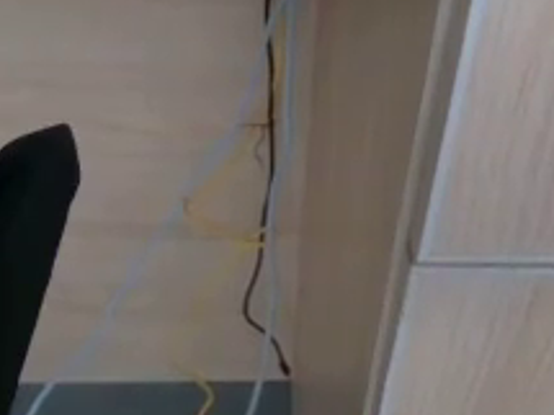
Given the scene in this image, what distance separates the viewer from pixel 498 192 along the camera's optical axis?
0.28 m

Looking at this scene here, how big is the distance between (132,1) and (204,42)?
0.07m

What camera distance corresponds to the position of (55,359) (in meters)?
1.11

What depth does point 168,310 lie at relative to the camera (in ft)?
3.37

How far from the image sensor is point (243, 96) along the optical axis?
0.82 m

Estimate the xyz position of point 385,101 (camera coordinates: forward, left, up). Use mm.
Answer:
(343, -45, 43)

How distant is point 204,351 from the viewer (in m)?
1.08

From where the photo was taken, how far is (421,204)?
29.2 centimetres

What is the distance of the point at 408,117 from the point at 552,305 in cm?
9.6

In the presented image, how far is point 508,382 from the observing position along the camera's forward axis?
0.36 m

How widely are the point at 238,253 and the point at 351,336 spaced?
542 mm

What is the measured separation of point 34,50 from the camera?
0.78 meters

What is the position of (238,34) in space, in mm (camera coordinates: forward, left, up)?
(769, 33, 157)

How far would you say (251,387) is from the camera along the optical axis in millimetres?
1112

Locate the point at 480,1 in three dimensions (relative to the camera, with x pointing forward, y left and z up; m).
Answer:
(0.227, -0.056, 0.057)

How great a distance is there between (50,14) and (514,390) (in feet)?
1.81

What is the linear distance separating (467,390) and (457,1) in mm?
191
